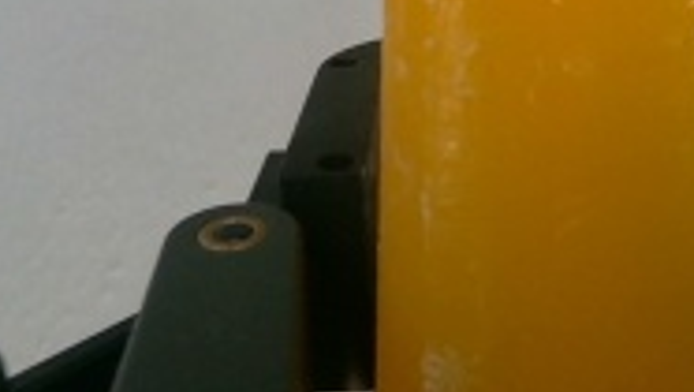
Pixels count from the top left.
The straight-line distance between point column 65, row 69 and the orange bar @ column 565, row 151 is 13.0 cm.
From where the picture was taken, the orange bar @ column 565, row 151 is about 7.0 cm away.
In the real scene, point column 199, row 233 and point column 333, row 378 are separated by 2.1 cm, point to point.
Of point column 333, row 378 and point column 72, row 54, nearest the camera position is point column 333, row 378.
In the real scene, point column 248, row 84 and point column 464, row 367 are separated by 11.3 cm, point to point.
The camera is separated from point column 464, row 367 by 6.9 cm.
